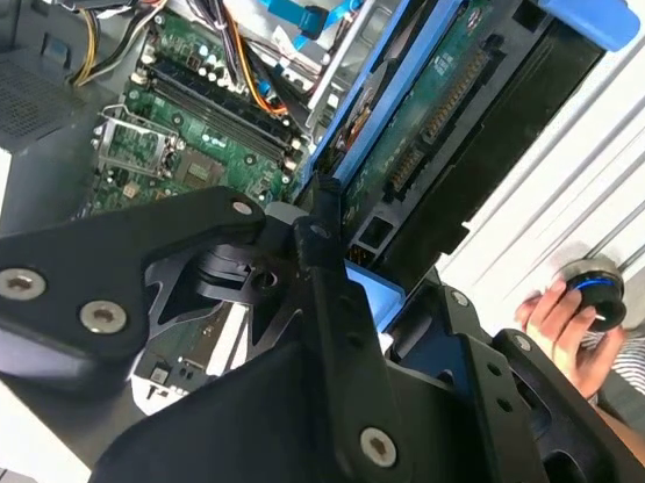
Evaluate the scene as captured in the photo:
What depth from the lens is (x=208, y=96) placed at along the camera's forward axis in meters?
0.39

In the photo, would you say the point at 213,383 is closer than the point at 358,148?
Yes

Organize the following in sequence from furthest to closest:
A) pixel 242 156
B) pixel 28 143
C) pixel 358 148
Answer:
pixel 242 156, pixel 28 143, pixel 358 148

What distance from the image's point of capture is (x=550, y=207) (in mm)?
453

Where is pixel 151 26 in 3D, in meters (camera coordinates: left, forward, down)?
(0.141, 0.383, -0.179)

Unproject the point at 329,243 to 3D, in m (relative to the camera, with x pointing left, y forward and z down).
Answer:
(-0.002, 0.118, 0.000)

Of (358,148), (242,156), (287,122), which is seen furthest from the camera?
(242,156)

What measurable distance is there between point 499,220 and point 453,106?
1.253 ft

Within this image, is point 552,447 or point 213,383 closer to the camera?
point 213,383

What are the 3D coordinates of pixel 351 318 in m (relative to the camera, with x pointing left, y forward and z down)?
(-0.006, 0.089, 0.015)

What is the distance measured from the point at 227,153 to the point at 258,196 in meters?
0.05

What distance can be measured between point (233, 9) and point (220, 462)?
0.41 metres

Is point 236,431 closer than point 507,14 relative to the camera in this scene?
Yes

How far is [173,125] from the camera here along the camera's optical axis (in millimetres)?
433

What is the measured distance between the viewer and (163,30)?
15.44 inches

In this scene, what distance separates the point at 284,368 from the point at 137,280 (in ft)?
0.10

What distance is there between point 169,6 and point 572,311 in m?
0.47

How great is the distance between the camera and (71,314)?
0.225ft

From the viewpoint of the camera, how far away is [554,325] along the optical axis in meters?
0.46

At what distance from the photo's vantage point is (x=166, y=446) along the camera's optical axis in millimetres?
60

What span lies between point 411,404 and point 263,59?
0.33 meters

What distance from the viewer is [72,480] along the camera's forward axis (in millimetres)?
64

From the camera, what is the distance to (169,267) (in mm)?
96
